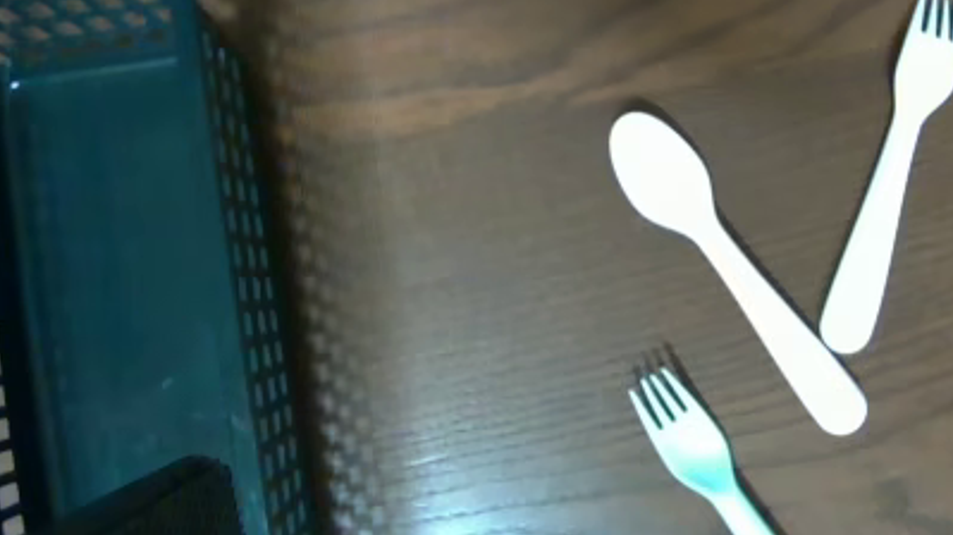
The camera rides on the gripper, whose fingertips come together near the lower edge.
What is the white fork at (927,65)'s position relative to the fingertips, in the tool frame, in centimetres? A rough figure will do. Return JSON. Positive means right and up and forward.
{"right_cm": 14, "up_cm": 0, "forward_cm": 26}
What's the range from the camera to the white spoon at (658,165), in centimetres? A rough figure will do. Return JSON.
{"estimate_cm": 32}
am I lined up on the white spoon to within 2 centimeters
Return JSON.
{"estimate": false}
